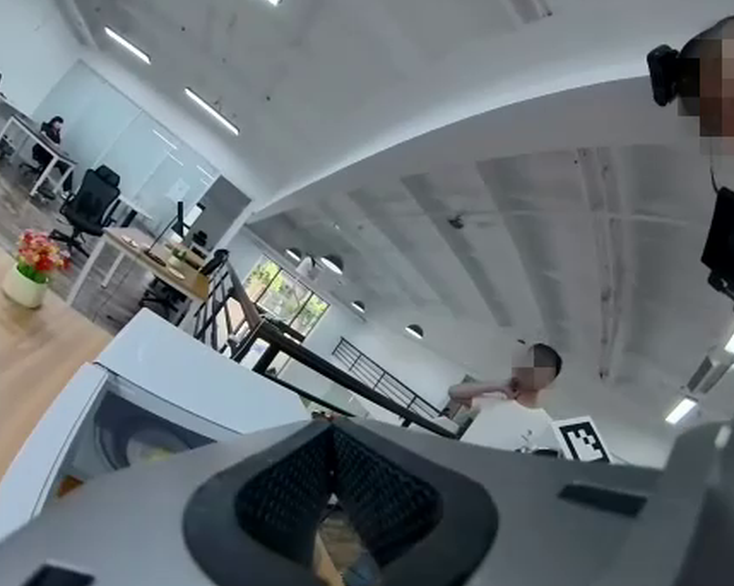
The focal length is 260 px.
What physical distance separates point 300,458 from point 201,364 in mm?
435

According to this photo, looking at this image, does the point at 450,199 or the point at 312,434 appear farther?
the point at 450,199

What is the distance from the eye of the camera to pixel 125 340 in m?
0.280

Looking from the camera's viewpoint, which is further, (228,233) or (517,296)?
(228,233)

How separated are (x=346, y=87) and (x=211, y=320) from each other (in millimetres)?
2892

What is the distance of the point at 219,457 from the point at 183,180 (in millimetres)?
5364

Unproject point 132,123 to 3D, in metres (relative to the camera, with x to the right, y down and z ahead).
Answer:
(-3.933, -2.997, 2.873)

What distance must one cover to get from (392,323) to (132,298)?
5379 mm

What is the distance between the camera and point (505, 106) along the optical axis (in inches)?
28.83

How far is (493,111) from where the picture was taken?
0.777 metres

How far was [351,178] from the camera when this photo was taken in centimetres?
174.4

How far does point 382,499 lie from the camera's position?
0.074 metres

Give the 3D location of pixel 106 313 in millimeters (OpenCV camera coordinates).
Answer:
(-2336, 201, 1651)

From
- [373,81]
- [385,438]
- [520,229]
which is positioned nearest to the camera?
[385,438]

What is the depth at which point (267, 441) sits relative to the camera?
3.27 inches

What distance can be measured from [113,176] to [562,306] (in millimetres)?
6162

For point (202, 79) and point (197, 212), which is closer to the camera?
point (202, 79)

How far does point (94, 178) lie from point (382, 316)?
6050mm

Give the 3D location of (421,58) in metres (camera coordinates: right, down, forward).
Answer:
(0.556, -2.049, 1.826)

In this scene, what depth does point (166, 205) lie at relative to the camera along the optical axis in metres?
3.684

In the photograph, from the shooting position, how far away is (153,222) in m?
3.584

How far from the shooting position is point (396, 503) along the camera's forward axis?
6.9 centimetres

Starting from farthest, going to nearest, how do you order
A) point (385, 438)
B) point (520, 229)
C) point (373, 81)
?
point (520, 229), point (373, 81), point (385, 438)
